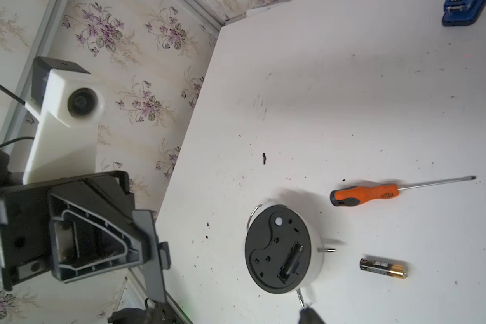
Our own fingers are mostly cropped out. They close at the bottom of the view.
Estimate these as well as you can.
How much do the fingers need to go left or right to get in line with the screwdriver (centimeters)? right by 17.0
What lateral correction lines the TCP up with the battery (centimeters)? right by 19.6
Quick check: fingertips to the screwdriver, along the approach axis, how far (centimeters)? Digits only. 24.5
